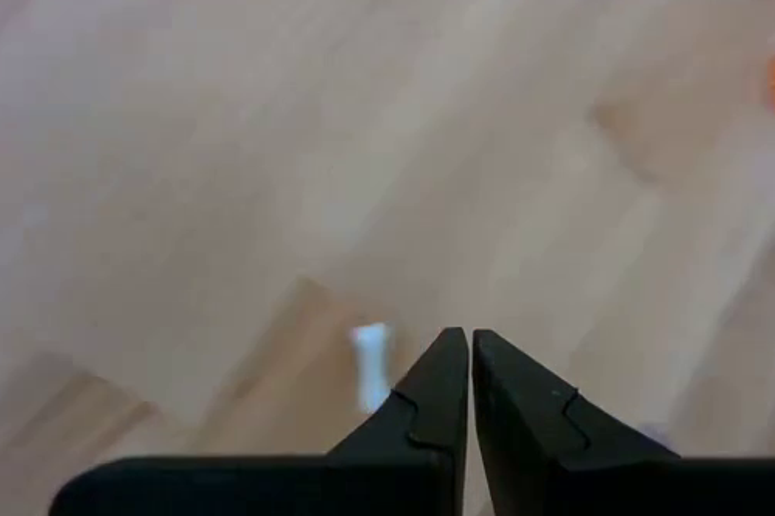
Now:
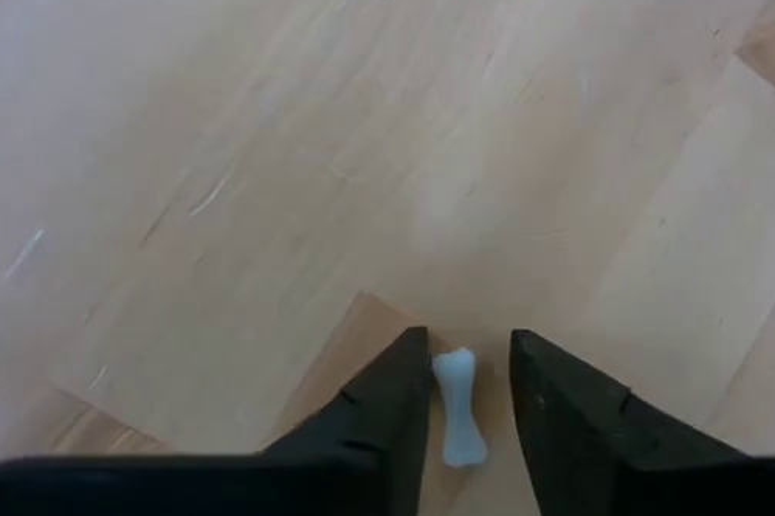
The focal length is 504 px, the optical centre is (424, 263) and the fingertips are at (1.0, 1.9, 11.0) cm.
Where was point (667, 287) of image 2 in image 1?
[526, 281]
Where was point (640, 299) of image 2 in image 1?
[507, 289]
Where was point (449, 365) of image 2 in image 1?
[365, 336]
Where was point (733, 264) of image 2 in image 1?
[575, 267]
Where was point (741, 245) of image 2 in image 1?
[582, 254]
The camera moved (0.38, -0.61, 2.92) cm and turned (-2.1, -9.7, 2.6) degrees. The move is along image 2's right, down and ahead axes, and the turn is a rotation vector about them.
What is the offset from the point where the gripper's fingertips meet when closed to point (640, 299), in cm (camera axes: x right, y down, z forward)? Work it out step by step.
Match in image 1: (507, 289)
Lens distortion: too large to triangulate
Depth: about 10.4 cm
Right of the camera = (x - centre x) * depth / focal length = (640 - 424) * 10.4 / 504 = 4.5 cm
Down from the camera = (y - centre y) * depth / focal length = (299 - 263) * 10.4 / 504 = 0.7 cm
From the fingertips = (right, down, depth) - fingertips = (4.5, 0.7, 10.4) - (1.0, 1.9, 11.0) = (3.5, -1.2, -0.6) cm
Is that point where the fingertips would close? maybe
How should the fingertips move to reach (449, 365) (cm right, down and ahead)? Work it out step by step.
Match in image 1: (365, 336)
Lens distortion: small
Corrected for the turn = (365, 336) rotated by (2.1, 9.7, -2.6) degrees = (454, 318)
Parallax in y = 318 - 365 = -47 px
Pixels from centre = 318 - 263 = 55 px
Depth = (focal length * move down - pixels from centre * move ahead) / parallax = (504 * (-0.61) - 55 * 2.92) / (-47) = (-307.44 - 160.6) / (-47) = -468.04 / (-47) = 10.0 cm
Right of the camera = (x - centre x) * depth / focal length = (449 - 424) * 10.0 / 504 = 0.5 cm
Down from the camera = (y - centre y) * depth / focal length = (365 - 263) * 10.0 / 504 = 2.0 cm
From the fingertips = (right, down, depth) - fingertips = (0.5, 2.0, 10.0) - (1.0, 1.9, 11.0) = (-0.5, 0.1, -1.0) cm
Is that point where the fingertips would close? yes
